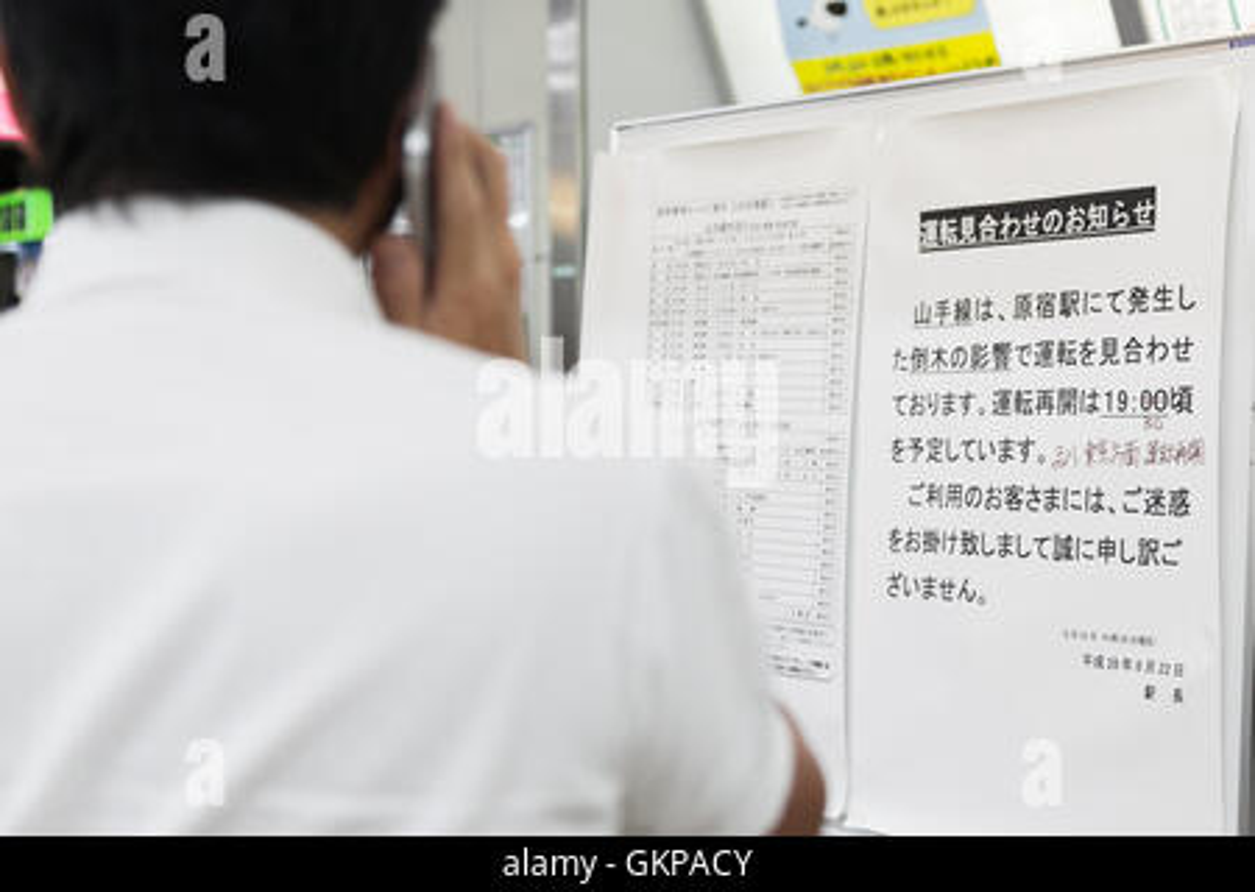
[request] What depth would a depth sensor at the camera report for the mobile phone?
[reply] 111.2 centimetres.
